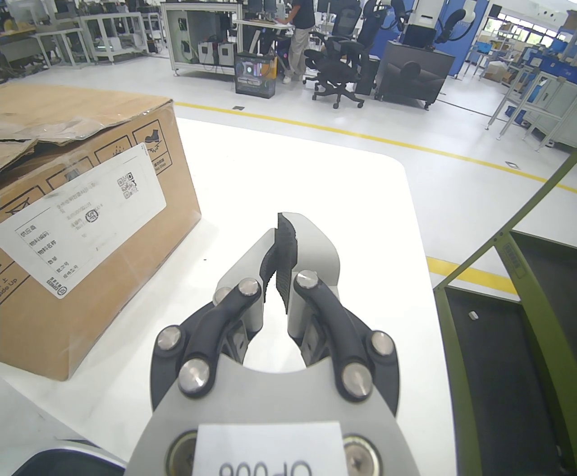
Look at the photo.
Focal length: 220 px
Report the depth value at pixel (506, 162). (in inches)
84.9 in.
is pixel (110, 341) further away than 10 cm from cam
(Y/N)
Y.
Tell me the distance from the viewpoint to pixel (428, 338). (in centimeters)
23.6 cm.
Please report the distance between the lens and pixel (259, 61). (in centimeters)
259.0 cm.
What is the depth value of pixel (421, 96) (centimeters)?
294.7 cm.
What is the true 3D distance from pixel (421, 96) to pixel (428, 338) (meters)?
3.962 m.
